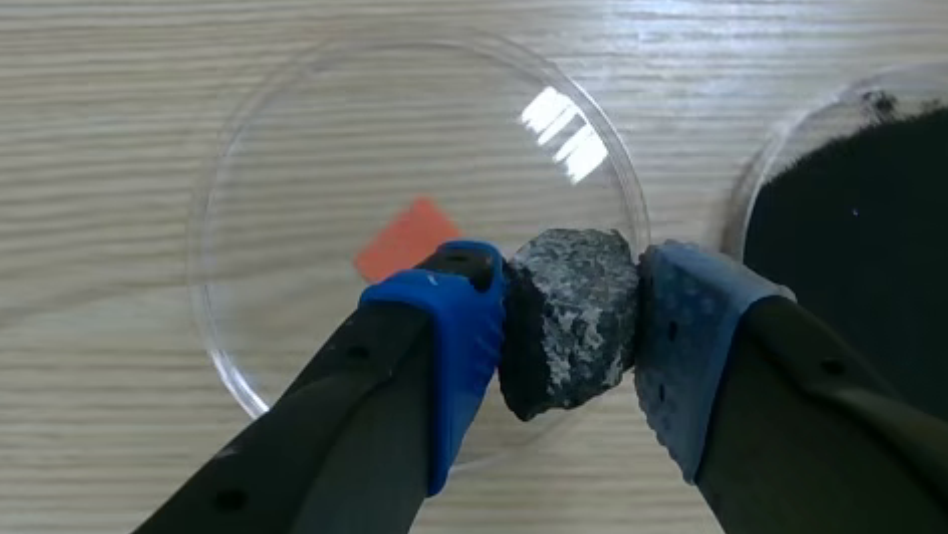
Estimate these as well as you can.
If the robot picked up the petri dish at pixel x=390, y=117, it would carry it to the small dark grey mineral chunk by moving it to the right in the frame.
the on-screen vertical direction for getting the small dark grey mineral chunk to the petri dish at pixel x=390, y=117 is up
